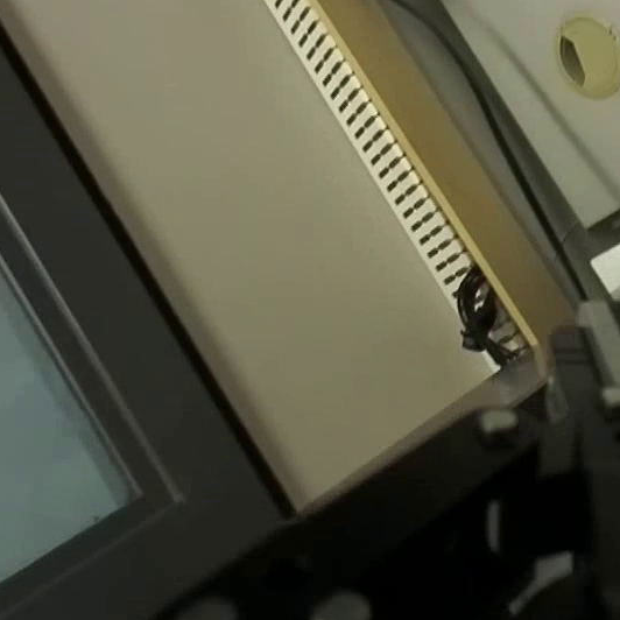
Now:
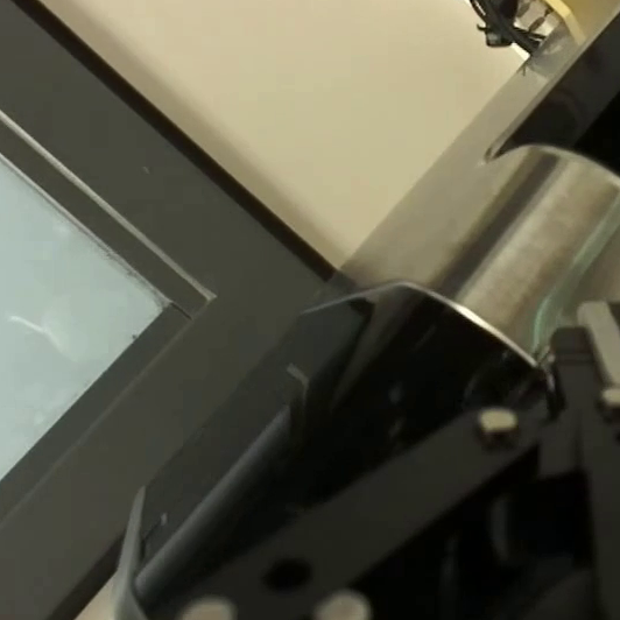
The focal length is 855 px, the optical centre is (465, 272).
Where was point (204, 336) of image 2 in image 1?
[162, 534]
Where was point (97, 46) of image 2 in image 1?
[157, 268]
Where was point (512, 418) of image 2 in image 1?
on the gripper
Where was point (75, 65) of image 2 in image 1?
[134, 279]
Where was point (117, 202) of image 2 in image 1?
[128, 397]
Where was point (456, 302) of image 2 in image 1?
hidden
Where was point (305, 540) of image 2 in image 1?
on the gripper
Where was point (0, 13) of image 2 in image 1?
[90, 225]
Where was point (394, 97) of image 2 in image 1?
[382, 368]
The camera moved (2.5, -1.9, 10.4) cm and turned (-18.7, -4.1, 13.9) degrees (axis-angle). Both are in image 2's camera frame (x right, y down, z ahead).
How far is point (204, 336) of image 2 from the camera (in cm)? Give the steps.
Match in image 1: (162, 534)
Lens distortion: small
Corrected for the turn = (162, 534) rotated by (18.7, 4.1, -13.9) degrees = (277, 300)
Disparity in x = 277 - 204 = 73 px
Pixels from centre = 277 - 465 = -188 px
Depth = (focal length × move right - pixels from centre × move ahead) / disparity = (855 × 2.5 - (-188) × 10.4) / 73 = (2137.5 - (-1955.2)) / 73 = 4092.7 / 73 = 56.1 cm
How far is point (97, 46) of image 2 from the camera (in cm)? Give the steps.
Match in image 1: (157, 268)
Lens distortion: small
Corrected for the turn = (157, 268) rotated by (18.7, 4.1, -13.9) degrees = (187, 55)
Disparity in x = 187 - 97 = 90 px
Pixels from centre = 187 - 465 = -278 px
Depth = (focal length × move right - pixels from centre × move ahead) / disparity = (855 × 2.5 - (-278) × 10.4) / 90 = (2137.5 - (-2891.2)) / 90 = 5028.7 / 90 = 55.9 cm
